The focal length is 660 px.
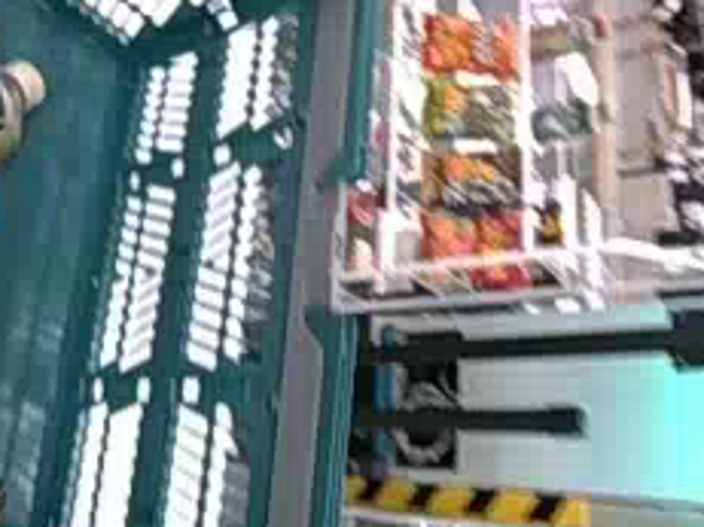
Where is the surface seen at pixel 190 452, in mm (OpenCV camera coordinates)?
(-102, 119, 400)

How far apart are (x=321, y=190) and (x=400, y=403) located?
1.837 metres

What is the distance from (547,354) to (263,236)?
948 mm

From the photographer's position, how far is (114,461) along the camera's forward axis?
0.431m

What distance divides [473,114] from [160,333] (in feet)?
3.786

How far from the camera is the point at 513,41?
1520 mm

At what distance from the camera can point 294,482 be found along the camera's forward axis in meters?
0.354

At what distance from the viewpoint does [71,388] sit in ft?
1.574

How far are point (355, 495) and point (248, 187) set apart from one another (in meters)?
1.930

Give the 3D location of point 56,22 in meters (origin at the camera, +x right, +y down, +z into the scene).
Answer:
(-0.239, -0.195, 0.516)

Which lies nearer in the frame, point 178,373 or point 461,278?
point 178,373

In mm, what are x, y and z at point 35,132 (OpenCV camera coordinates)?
(-245, -102, 489)

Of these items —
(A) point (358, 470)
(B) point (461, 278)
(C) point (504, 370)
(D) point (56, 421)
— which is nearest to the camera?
(D) point (56, 421)

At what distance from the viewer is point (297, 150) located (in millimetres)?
437

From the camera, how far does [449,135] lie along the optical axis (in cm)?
145.1

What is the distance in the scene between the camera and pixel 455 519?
1822mm

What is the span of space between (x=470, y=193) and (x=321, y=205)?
1051 millimetres

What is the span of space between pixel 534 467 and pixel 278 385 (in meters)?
1.734

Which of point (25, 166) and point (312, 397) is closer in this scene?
point (312, 397)

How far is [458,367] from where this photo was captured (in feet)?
6.991

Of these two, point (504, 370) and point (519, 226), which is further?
point (504, 370)

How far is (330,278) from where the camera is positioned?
0.389 m

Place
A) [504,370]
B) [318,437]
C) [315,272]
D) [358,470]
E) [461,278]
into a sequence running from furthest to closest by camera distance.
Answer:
[358,470] > [504,370] > [461,278] > [315,272] > [318,437]
